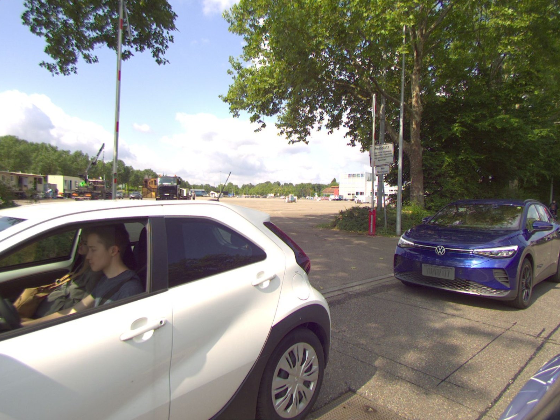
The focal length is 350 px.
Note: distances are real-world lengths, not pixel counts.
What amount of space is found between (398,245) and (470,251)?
1.17 meters

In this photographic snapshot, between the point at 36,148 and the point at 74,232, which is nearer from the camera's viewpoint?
the point at 74,232

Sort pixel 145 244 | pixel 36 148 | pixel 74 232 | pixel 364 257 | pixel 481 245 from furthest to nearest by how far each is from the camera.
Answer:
pixel 36 148 > pixel 364 257 > pixel 481 245 > pixel 145 244 > pixel 74 232

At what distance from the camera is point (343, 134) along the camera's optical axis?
846 inches

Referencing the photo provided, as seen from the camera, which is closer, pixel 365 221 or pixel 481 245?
pixel 481 245

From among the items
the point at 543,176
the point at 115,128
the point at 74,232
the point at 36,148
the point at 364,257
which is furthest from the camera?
the point at 36,148

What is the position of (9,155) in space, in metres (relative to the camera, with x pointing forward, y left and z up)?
(50.65, 41.04, 7.95)

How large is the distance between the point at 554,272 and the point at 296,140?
16.3 m

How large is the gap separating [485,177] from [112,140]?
24.1 m

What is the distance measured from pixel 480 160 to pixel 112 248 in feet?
76.5

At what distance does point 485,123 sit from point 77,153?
77.3m

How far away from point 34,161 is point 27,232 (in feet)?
233

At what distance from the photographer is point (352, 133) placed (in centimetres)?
2179

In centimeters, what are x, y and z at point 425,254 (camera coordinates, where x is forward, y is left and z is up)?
(554, -226, -67)

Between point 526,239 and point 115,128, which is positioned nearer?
point 526,239

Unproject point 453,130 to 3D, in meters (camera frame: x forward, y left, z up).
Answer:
(17.65, -8.56, 3.81)

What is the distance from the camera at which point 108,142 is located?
22.1 feet

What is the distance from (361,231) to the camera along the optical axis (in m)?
14.1

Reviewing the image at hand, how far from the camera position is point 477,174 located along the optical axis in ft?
71.9

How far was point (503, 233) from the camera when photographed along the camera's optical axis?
4794 millimetres

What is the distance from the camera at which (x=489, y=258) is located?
5.01 m

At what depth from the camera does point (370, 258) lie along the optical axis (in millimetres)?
8822

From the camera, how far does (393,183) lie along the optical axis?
2131 centimetres
